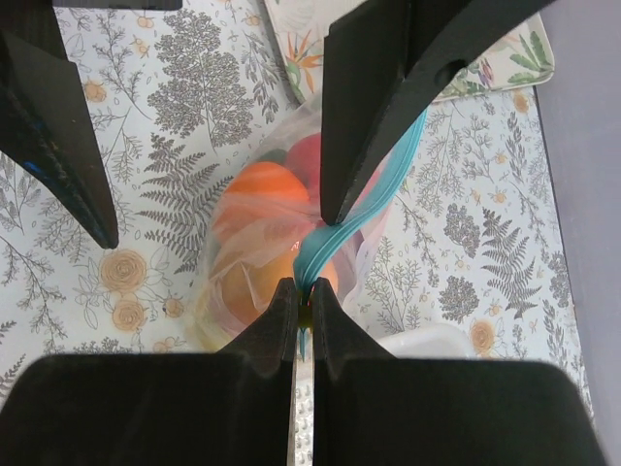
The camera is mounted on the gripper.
Would you say the spot at (326, 240) is behind the spot at (515, 320), depth-wise, from the camera's view? Answer yes or no.
No
For my depth test, please say which of the spot at (334, 328) and the spot at (518, 308) is the farther object.
spot at (518, 308)
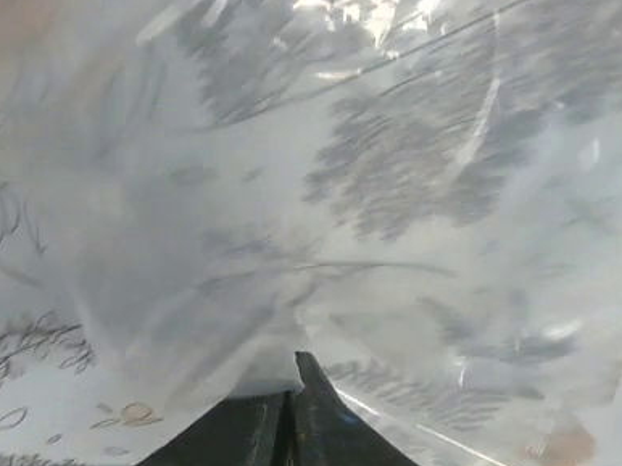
Would you say the spot at (353, 461) is behind the spot at (479, 5), depth-wise, from the camera's view? Answer yes or no.
No
For my depth test, please say which of the spot at (115, 379) and the spot at (308, 34) is the farther object.
spot at (115, 379)
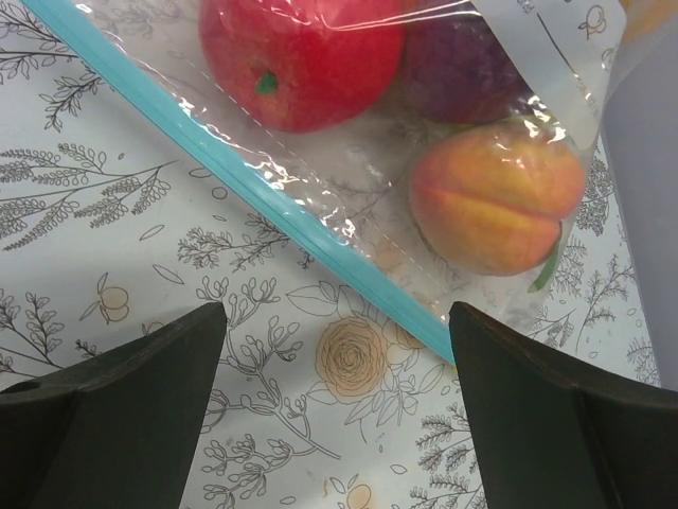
Would you say the spot at (577, 293) is behind the spot at (555, 204), depth-wise, from the camera's view? Answer yes or no.
Yes
For my depth test, please say which of the spot at (150, 105) and the spot at (470, 209) is the farther object.
spot at (470, 209)
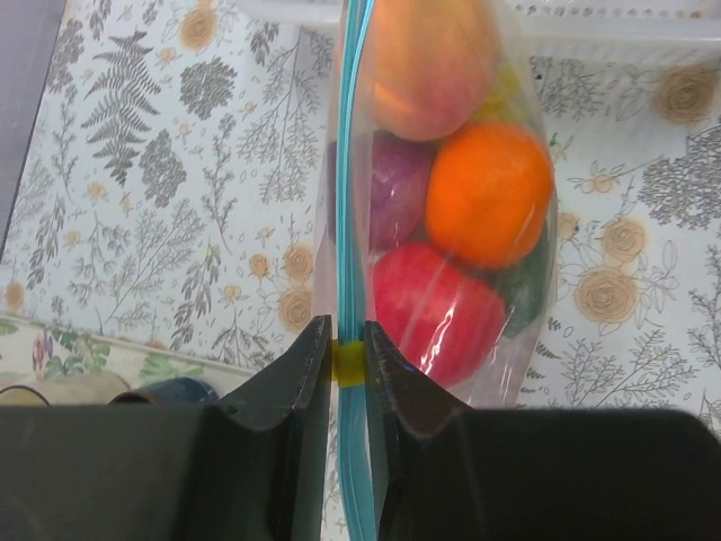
Would you say the spot at (281, 177) is behind the spot at (44, 148), depth-wise, from the camera's view? Answer yes or no.
No
For my depth test, please say which of the spot at (516, 196) and the spot at (296, 295) is the farther object.
spot at (296, 295)
